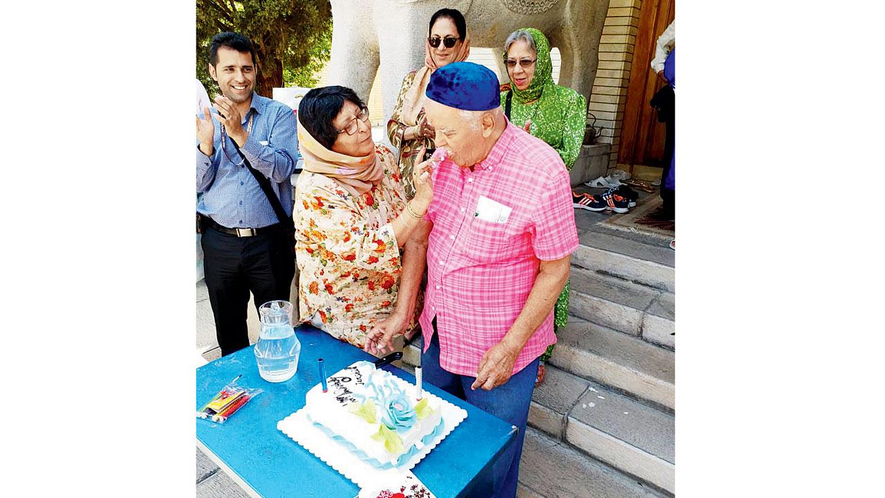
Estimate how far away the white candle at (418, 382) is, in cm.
140.9
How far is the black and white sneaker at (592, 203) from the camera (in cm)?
458.2
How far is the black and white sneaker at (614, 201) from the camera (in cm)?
456.2
